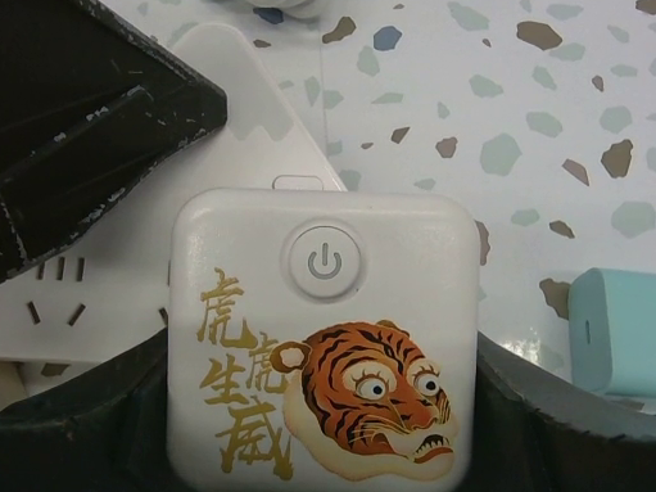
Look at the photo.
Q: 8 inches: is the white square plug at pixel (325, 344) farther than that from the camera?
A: no
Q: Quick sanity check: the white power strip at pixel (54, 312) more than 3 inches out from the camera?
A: yes
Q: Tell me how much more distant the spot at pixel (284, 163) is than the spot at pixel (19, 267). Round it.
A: 2 inches
